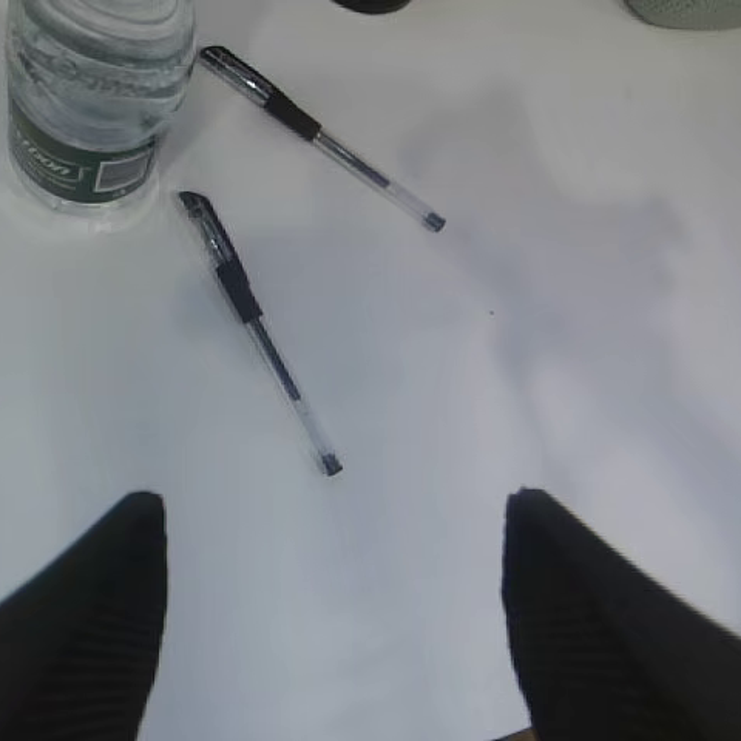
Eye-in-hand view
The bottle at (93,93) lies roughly 17.8 cm from the fingertips.
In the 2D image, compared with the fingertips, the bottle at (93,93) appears higher.
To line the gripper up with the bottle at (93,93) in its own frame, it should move 7.5 cm to the left and 6.1 cm up.
